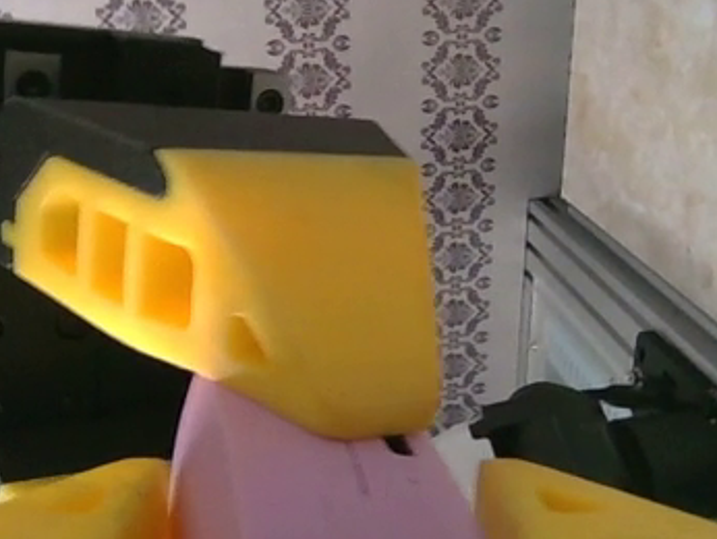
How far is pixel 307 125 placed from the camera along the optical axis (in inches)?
4.56

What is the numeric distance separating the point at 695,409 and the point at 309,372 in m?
0.470

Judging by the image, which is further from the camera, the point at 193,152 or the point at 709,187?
the point at 709,187

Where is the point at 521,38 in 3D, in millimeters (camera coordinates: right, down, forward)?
(141, -202, 701)

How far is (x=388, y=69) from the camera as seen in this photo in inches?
27.22

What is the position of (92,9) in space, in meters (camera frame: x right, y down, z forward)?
(-0.212, -0.206, 0.622)

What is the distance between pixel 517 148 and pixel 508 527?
0.691 metres

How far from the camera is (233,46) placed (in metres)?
0.657

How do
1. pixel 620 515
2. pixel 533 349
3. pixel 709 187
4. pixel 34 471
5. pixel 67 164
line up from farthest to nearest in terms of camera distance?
pixel 533 349, pixel 709 187, pixel 34 471, pixel 67 164, pixel 620 515

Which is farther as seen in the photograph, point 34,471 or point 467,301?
point 467,301

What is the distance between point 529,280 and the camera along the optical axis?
79.3cm

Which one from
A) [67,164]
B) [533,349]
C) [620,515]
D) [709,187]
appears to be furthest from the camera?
[533,349]

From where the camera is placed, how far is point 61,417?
0.490 feet

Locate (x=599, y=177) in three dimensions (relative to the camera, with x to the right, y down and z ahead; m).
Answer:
(0.183, -0.071, 0.625)

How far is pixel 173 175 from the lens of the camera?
0.304ft

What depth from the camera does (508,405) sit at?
1.596ft

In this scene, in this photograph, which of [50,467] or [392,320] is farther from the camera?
[50,467]

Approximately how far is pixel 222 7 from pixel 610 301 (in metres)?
0.383

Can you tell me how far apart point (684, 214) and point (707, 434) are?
5.28 inches

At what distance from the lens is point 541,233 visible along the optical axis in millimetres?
749

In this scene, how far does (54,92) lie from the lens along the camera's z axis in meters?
0.140

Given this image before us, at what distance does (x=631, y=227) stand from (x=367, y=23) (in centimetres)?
26.9

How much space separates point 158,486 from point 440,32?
64.6 centimetres
